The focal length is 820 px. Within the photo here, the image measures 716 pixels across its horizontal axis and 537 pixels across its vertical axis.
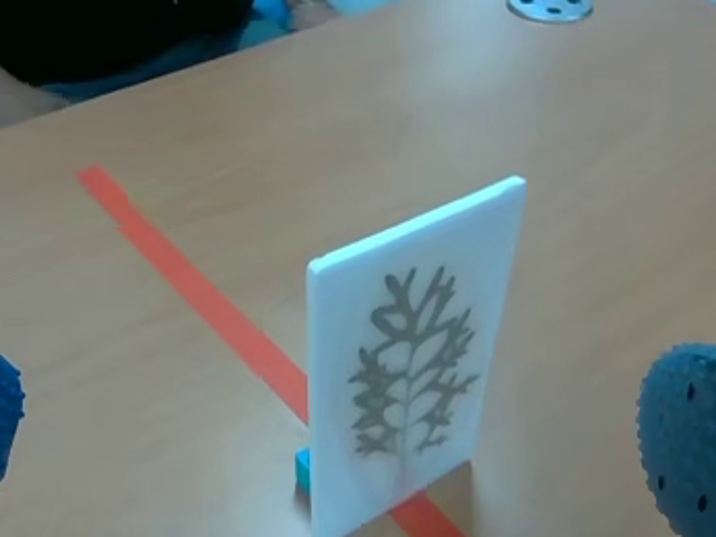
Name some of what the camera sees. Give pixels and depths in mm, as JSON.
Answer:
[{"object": "card", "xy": [415, 360], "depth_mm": 309}]

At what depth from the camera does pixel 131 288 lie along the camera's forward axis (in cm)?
46.9

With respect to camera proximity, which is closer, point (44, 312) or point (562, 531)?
point (562, 531)

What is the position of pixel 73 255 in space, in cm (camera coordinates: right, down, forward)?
(-17.7, -0.9, 49.2)

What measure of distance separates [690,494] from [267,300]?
1.224ft

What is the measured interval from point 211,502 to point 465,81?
0.44 metres

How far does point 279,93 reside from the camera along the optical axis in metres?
0.66

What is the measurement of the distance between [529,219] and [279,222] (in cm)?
15.8

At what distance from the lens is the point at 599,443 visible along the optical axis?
394 mm

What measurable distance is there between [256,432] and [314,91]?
353 millimetres

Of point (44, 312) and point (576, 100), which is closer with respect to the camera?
point (44, 312)

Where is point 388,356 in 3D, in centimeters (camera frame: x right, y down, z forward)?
(1.1, 3.2, 29.7)

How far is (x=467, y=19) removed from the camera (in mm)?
774

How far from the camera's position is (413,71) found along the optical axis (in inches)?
27.26

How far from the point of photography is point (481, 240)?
0.972 ft

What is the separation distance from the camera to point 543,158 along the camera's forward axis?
592 millimetres

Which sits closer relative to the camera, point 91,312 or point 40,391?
point 40,391

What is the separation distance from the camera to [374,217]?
53.1 cm
